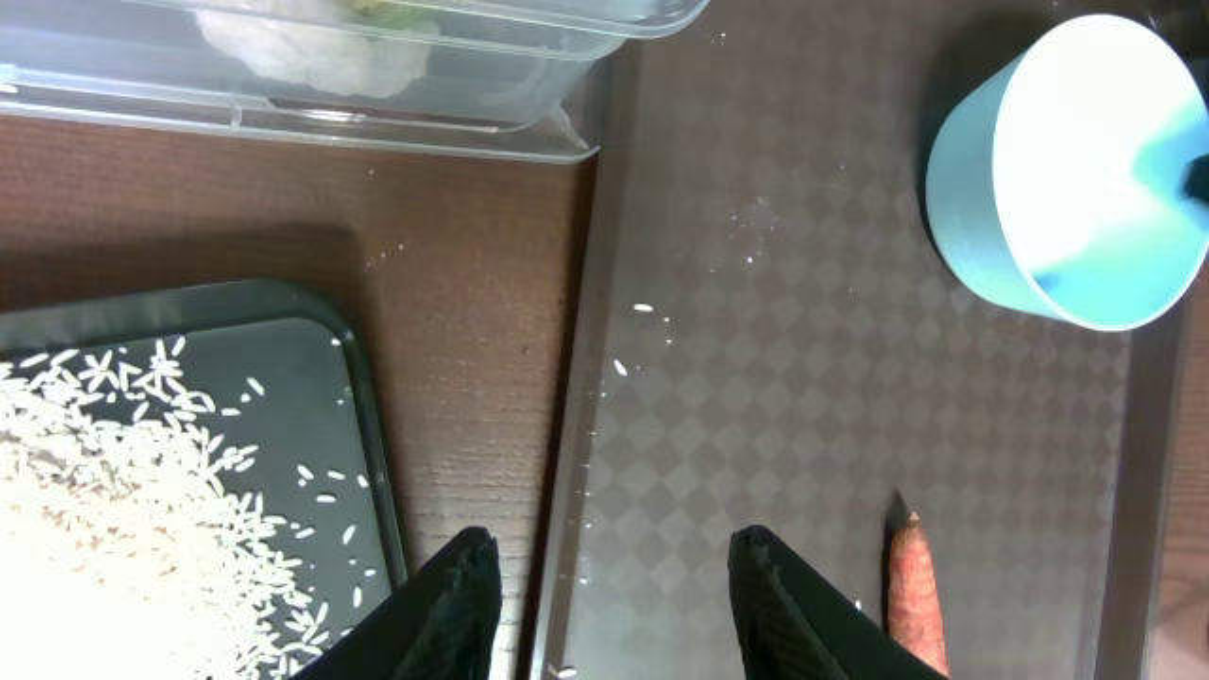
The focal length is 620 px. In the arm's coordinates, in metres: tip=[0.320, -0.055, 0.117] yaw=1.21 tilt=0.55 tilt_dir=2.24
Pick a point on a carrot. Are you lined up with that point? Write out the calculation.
Carrot: at (917, 624)
Going straight down, the gripper lands at: (494, 439)
Offset right in the image ≈ 0.166 m
Offset up in the image ≈ -0.077 m
Image right, in the arm's axes = (cos(yaw), sin(yaw)) = (cos(1.21), sin(1.21)) = (0.353, 0.936)
Image up, in the arm's axes = (-sin(yaw), cos(yaw)) = (-0.936, 0.353)
Move = offset right · image right + offset up · image up = 0.166 · (0.353, 0.936) + (-0.077) · (-0.936, 0.353) = (0.131, 0.128) m
Target = tip + move = (0.320, -0.055) + (0.131, 0.128) = (0.451, 0.073) m
Length of the move = √(0.131² + 0.128²) = 0.183 m
Lined up (within 0.02 m)? 0.183 ≥ 0.02, so no
